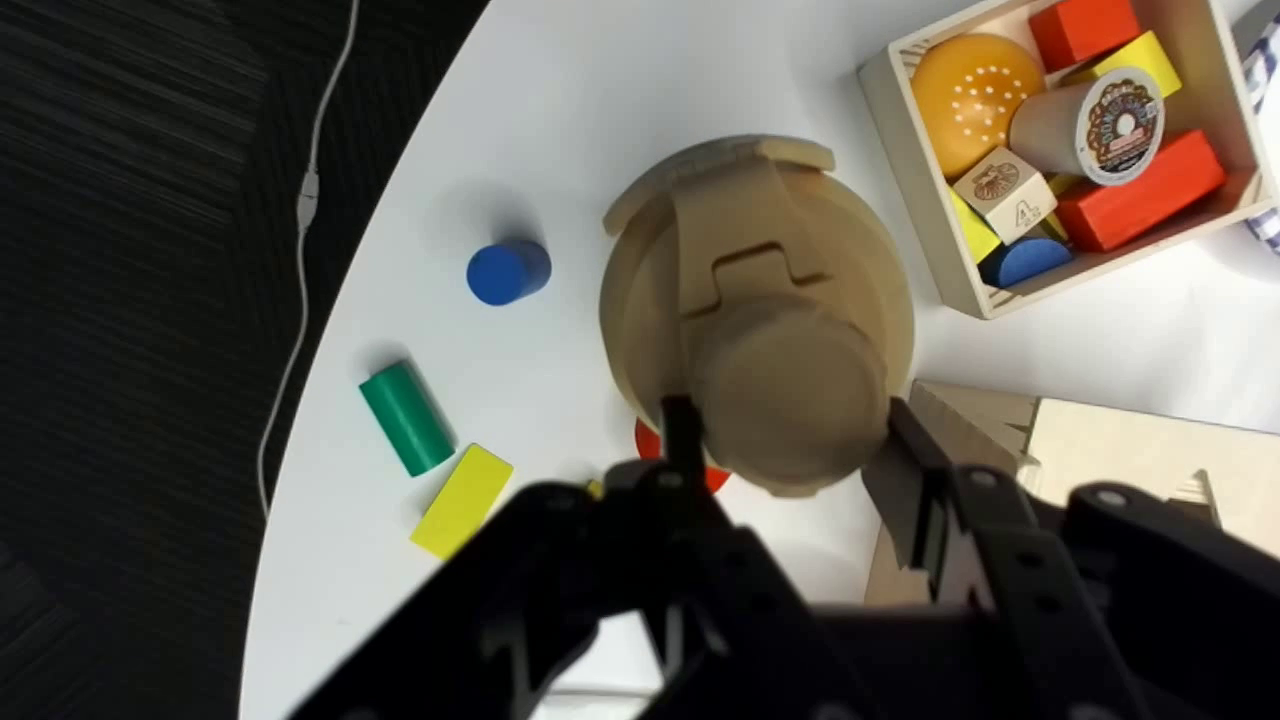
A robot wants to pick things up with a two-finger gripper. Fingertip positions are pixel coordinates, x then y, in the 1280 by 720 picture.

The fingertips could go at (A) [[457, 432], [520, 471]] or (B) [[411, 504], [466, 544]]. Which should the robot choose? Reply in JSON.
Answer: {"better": "B", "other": "misses"}

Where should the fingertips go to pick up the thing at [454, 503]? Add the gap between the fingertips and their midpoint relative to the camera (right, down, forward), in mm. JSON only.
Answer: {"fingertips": [[419, 492], [481, 531]], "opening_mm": 44, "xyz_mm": [-117, 90, 441]}

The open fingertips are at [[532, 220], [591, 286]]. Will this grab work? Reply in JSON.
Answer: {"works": false, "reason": "slips"}

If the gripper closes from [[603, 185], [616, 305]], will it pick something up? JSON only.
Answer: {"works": false, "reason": "misses"}

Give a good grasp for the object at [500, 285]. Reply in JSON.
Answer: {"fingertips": [[499, 225], [527, 318]]}

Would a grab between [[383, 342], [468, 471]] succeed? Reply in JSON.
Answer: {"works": true}

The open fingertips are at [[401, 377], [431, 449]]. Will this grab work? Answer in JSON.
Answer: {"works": false, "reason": "too_narrow"}

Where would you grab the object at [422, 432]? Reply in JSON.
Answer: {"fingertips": [[392, 342], [439, 482]]}

